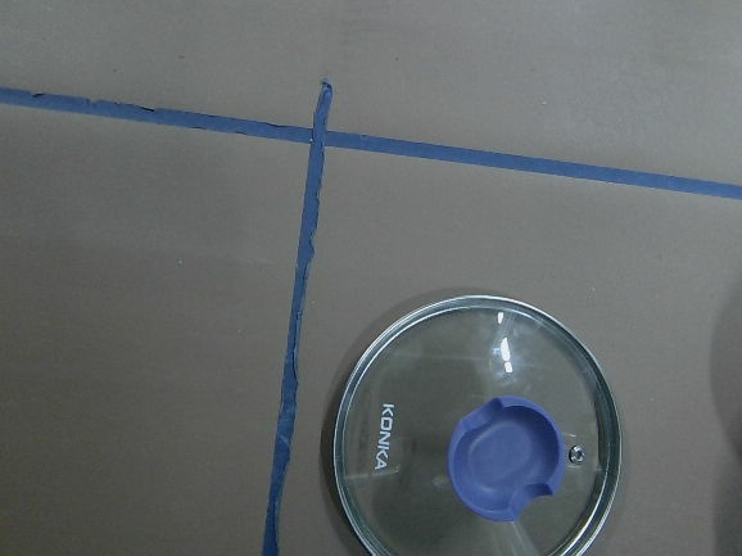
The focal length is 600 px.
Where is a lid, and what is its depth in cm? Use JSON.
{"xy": [478, 430], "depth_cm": 31.2}
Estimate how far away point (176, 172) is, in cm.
35.6
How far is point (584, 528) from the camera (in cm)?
35.6
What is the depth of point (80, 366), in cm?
33.3
